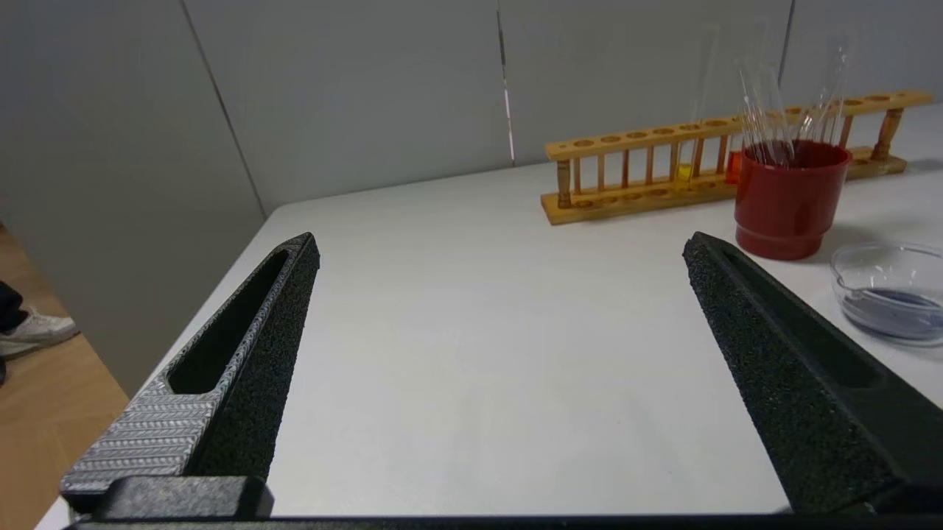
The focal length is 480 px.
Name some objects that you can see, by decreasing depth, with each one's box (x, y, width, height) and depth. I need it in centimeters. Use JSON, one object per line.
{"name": "white shoe", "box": [0, 308, 78, 50], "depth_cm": 188.5}
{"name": "wooden test tube rack", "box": [541, 91, 391, 134], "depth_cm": 55.3}
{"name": "red cup", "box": [735, 141, 117, 119], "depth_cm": 40.2}
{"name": "clear glass dish", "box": [830, 241, 113, 104], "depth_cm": 36.1}

